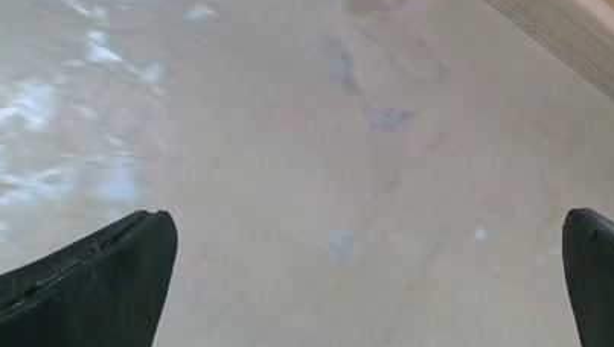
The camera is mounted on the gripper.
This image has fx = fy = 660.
Which is nearest the camera out of point (505, 338) and point (212, 277)?

Point (212, 277), I think.

what is distance between point (212, 277) and point (505, 338)

Roughly 0.171 m.

For point (579, 131) and point (259, 230), which is farther from the camera?

Point (579, 131) is more distant.

What is the depth value of point (386, 315)?

It's 0.350 m away.

Estimate how far point (270, 262) lies from point (579, 131) in the physical scene.

About 0.206 m apart.

Checking: how far is point (179, 66) from my camera right now?

Approximately 0.316 m.

Is point (270, 262) more distant from the camera than 0.7 m? (yes/no)

no

